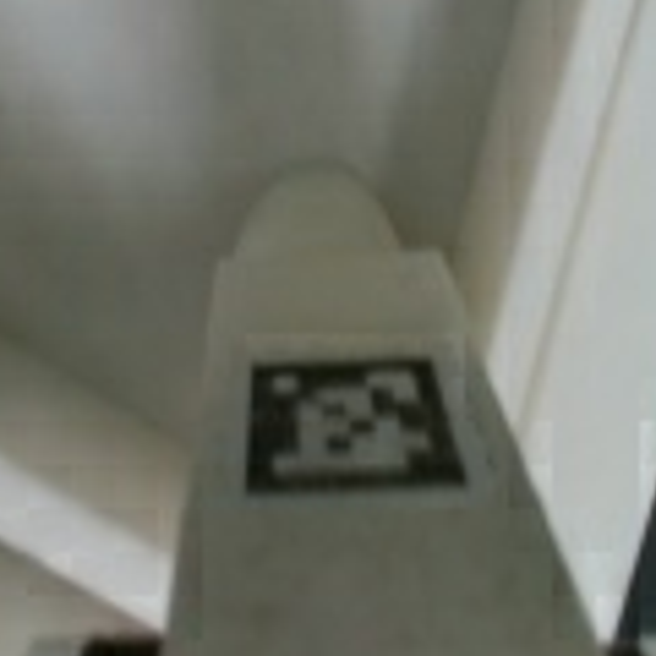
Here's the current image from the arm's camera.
Which one's further back, the spot at pixel (418, 379) or the spot at pixel (642, 57)?
the spot at pixel (642, 57)

Does the spot at pixel (57, 549) appear deeper in the image than the spot at pixel (73, 287)? (Y/N)
N

How far do you reckon the spot at pixel (57, 188) is from the spot at pixel (418, 379), in millimetres?
73 millimeters

What distance separates the spot at pixel (587, 576) from the camera, in millimetres?
130 millimeters

How much distance lies between the spot at pixel (642, 57) and the spot at pixel (642, 385), point to point, in millimetres?
27 millimeters

How far is the spot at pixel (642, 385) from me, looking through this camera, in millimetres?
126 millimeters

Looking at this photo, what's the depth of the spot at pixel (57, 188), in millimetres?
137 millimeters

So how far is the spot at pixel (587, 576) from the spot at pixel (57, 549), in millimetres?
76 millimeters

